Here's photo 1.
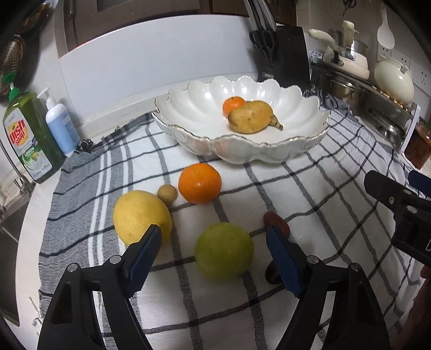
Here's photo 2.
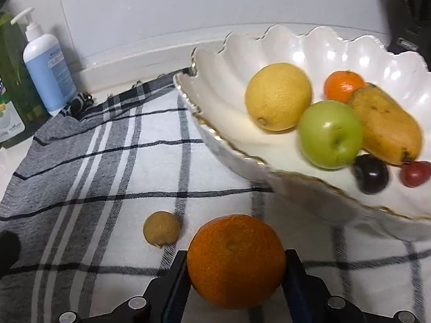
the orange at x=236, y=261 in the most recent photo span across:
0.042 meters.
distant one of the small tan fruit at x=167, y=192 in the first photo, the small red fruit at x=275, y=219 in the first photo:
The small tan fruit.
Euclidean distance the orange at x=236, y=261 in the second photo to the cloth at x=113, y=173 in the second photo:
0.159 meters.
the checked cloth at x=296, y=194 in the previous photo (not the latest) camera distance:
0.183 meters.
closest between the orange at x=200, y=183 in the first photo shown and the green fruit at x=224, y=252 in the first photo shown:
The green fruit.
